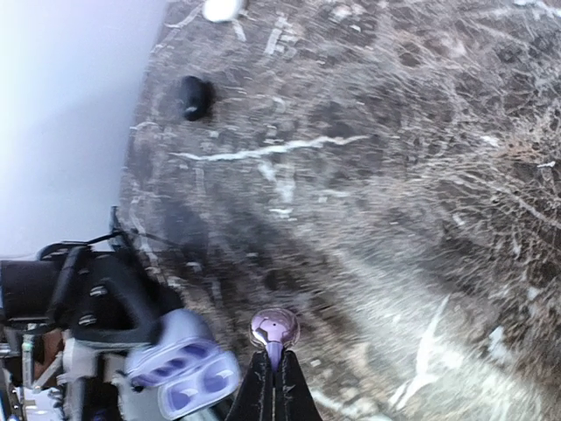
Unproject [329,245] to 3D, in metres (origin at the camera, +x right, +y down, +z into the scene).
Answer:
(0.034, 0.021, 0.179)

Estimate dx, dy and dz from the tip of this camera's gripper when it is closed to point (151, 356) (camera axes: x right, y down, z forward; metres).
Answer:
(-0.064, 0.024, 0.043)

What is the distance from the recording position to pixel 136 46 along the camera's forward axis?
1.749 ft

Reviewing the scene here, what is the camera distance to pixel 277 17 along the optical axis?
0.229 meters

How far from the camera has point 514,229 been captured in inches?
3.98

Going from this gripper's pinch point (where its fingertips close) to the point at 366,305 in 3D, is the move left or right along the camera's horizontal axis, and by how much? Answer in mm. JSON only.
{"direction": "right", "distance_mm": 52}

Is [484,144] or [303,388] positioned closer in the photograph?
[303,388]

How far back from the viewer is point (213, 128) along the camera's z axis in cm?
29.3

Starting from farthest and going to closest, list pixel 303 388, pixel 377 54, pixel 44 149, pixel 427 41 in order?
pixel 44 149, pixel 377 54, pixel 427 41, pixel 303 388

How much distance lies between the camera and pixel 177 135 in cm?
36.3

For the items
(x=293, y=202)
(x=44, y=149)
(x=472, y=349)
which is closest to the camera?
(x=472, y=349)

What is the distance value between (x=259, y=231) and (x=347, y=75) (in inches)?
5.10

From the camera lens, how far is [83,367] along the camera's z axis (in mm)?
176

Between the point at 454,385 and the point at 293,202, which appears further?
the point at 293,202

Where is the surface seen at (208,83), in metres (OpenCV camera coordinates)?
(-0.072, -0.143, 0.313)

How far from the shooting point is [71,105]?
1.630ft

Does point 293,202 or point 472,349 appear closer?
point 472,349

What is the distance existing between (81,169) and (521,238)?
2.294 feet

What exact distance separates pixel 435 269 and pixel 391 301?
30 millimetres

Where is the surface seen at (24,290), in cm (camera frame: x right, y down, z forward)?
(-21.4, 6.9, 19.2)

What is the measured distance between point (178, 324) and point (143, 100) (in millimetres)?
504

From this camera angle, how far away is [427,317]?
129 mm

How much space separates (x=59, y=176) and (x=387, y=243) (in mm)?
648

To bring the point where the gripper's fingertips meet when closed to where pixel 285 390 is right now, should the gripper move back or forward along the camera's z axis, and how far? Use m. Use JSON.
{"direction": "back", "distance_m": 0.025}

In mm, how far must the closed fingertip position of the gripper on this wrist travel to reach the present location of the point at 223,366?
65

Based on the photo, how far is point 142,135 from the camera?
0.486 meters

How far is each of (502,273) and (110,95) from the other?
0.678m
